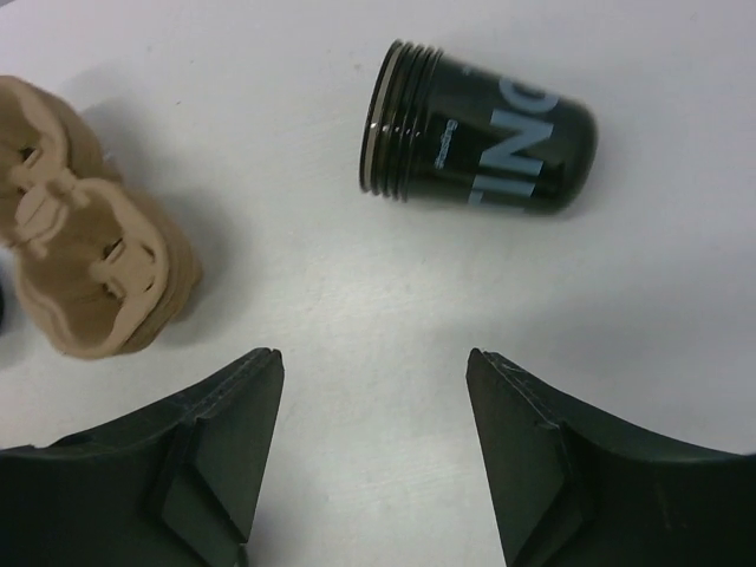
In the camera image, with column numbers increasing leftward, does the black threaded canister seen at 478,130 have a larger or smaller column number than the gripper?

smaller

Does the part of the brown cup holder seen at 95,225 fall inside the right half of the frame?

no

